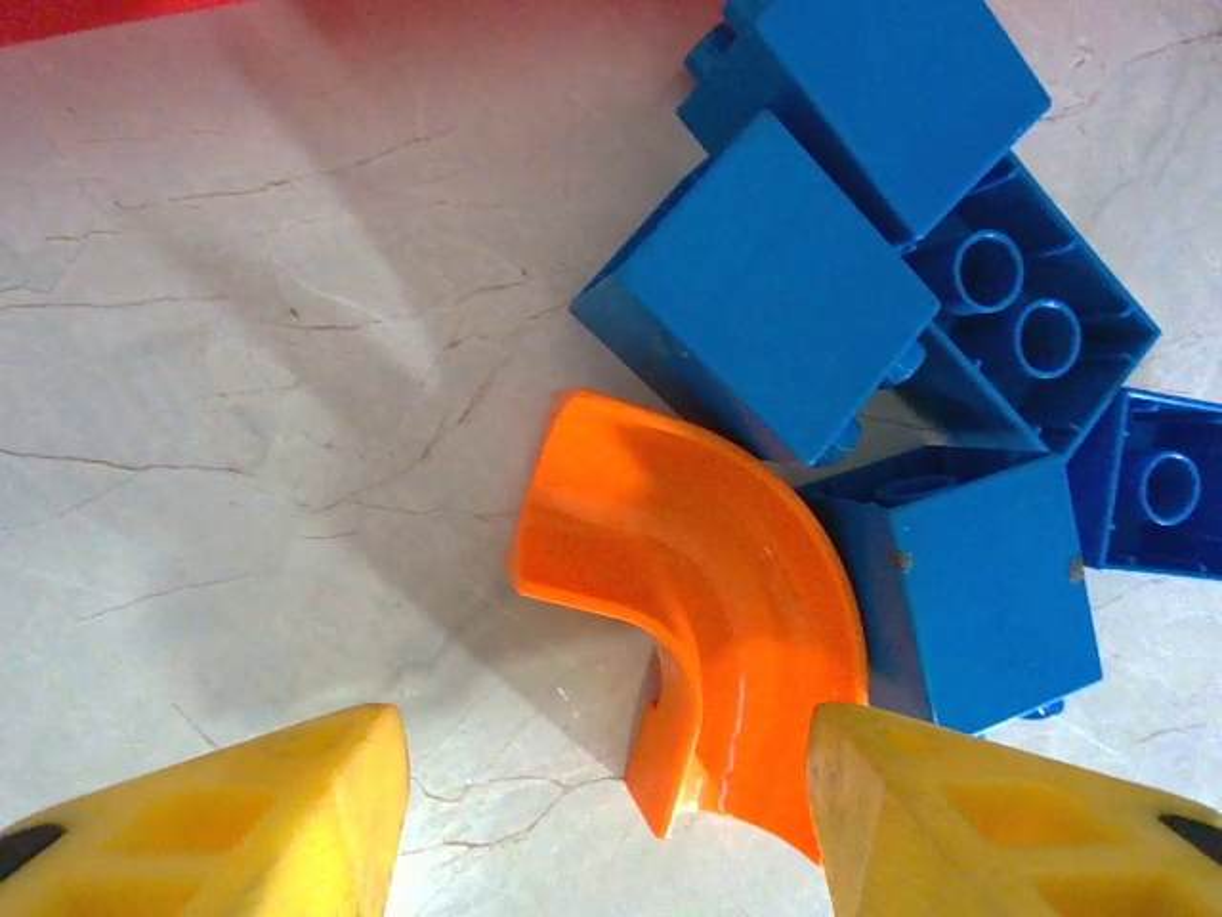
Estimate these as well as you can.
Query: Turn the picture a quarter turn counterclockwise: would the blue brick seen at column 757, row 300 be below or above the small blue lego seen at column 957, row 539?
A: above
B: below
Result: B
Query: Would you need to subtract from the small blue lego seen at column 957, row 539's x-coordinate to reach the centre's x?
A: yes
B: no
Result: A
